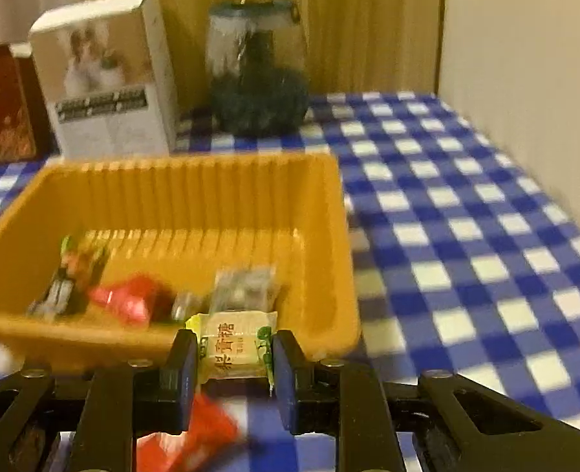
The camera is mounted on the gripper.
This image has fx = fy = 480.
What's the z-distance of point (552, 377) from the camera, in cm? The depth is 29.1 centimeters.
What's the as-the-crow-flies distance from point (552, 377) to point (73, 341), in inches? I'd say 12.2 inches.
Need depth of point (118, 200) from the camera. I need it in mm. About 425 millimeters.
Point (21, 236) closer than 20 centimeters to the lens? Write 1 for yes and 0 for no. 0
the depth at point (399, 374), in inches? It's 12.0 inches away.
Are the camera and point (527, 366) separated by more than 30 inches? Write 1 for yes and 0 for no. 0
